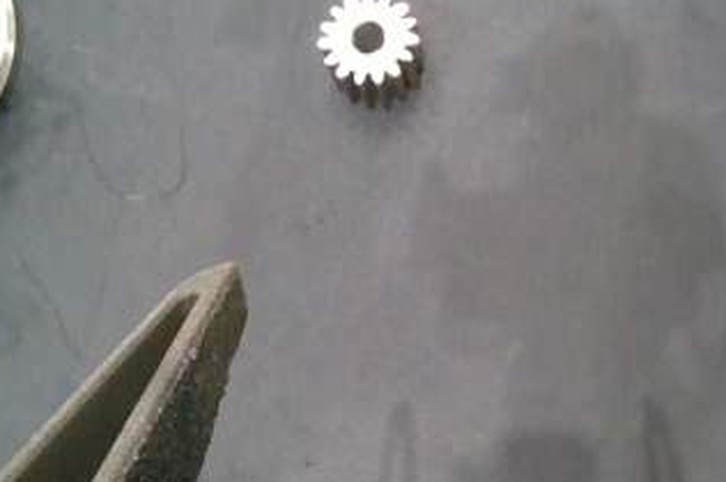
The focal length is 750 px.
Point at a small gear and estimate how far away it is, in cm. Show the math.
Position in the image: (373, 42)
Edge pixels: (331, 70), (416, 24)
Size in pixels = √((416 − 331)² + (70 − 24)²) = 97 px
Physical size ≈ 4.1 cm
Distance from the camera = focal length × physical size / size in pixels = 750 × 4.1 / 97 = 31.7 cm
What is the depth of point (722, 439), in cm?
31.0
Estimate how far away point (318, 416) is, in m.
0.320
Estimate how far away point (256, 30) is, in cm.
34.5
